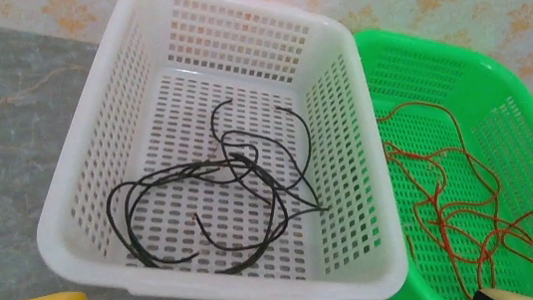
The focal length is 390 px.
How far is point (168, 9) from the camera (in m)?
0.45
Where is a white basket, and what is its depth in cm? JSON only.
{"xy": [224, 280], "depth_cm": 25.7}
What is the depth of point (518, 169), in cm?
49.8
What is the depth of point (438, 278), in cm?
42.1
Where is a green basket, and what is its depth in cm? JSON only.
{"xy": [423, 51], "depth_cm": 52.6}
